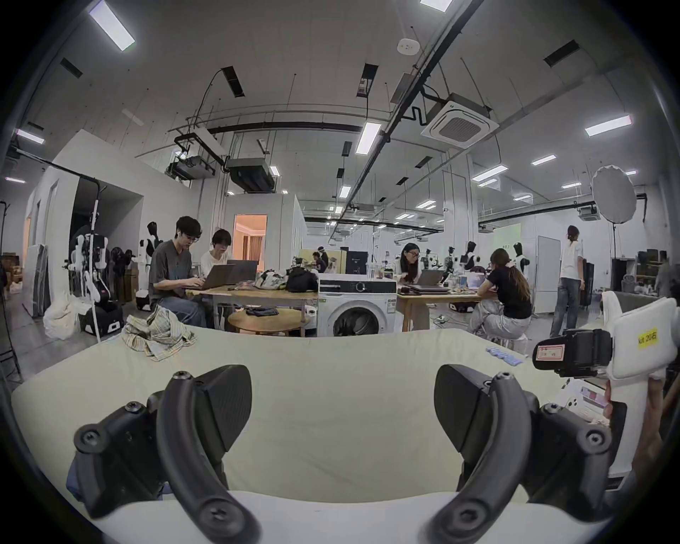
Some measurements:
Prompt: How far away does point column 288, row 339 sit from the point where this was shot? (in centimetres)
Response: 98.3 centimetres

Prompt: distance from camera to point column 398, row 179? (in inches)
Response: 328.2 inches

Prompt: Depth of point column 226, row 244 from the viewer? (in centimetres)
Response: 188.6 centimetres

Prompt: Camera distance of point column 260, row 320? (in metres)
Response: 1.691 metres

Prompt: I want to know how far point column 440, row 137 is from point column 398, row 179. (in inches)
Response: 234.5 inches

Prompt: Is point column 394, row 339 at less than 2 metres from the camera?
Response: yes

